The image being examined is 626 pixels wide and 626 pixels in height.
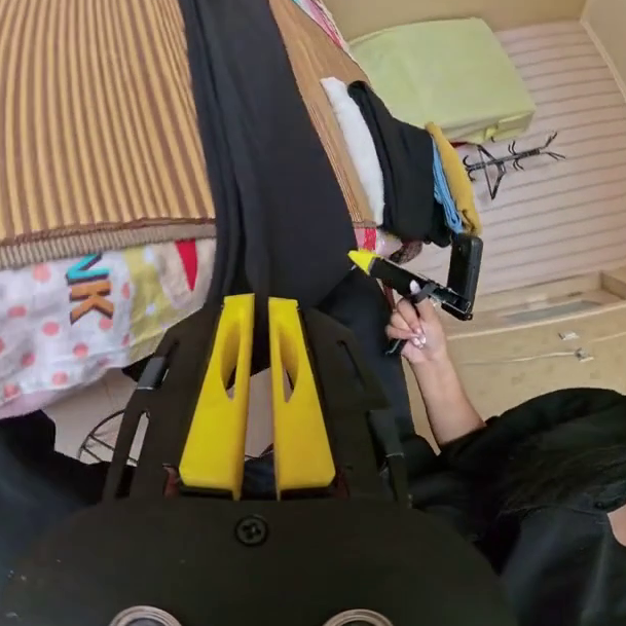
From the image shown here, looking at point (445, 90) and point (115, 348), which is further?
point (445, 90)

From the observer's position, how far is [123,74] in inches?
4.92

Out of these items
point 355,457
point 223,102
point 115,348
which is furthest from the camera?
point 223,102

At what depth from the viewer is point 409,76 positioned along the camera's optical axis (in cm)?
146.9

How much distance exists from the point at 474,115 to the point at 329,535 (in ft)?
7.073

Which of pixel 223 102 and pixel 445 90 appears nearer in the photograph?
pixel 223 102

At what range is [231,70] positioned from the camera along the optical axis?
0.202 meters

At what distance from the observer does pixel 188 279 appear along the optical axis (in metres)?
0.170

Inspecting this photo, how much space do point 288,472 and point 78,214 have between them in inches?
5.51

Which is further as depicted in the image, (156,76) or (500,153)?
(500,153)

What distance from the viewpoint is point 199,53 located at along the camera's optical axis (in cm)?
17.8

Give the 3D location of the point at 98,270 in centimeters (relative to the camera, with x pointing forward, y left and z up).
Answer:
(11.4, 10.2, 2.0)

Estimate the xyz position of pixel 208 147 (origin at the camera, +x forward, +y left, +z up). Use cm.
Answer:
(18.2, 7.3, 12.1)

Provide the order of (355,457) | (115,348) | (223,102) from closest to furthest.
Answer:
1. (355,457)
2. (115,348)
3. (223,102)

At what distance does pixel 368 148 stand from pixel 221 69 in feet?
1.246

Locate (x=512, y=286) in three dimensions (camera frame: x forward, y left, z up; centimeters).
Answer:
(208.4, -162.8, 20.1)

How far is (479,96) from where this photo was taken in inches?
54.71

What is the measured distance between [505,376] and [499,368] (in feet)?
0.289

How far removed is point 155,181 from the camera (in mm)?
145

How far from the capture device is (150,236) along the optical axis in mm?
139

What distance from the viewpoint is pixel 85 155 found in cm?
10.6

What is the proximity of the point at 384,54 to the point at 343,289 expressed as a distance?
1.982 m

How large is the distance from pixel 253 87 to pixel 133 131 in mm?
155
